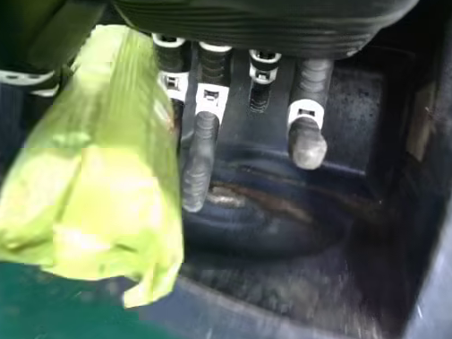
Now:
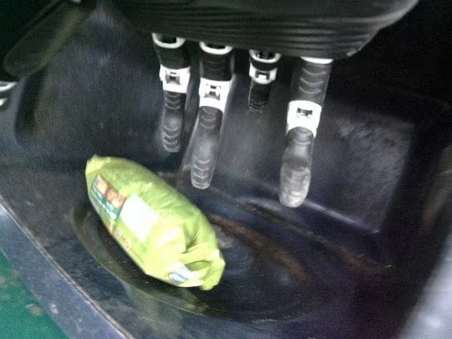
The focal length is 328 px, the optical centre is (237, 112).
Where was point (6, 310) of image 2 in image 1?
[60, 303]
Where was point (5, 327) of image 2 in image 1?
[66, 319]
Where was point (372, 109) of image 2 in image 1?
[344, 64]
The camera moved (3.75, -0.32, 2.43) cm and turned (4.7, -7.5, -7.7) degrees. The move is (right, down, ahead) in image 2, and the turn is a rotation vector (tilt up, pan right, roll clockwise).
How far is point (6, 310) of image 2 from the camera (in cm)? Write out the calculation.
Match in image 1: (60, 303)
Lens distortion: too large to triangulate
Estimated depth ~ 14.7 cm
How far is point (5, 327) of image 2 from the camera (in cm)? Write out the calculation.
Match in image 1: (66, 319)
Lens distortion: too large to triangulate
Estimated depth ~ 13.3 cm
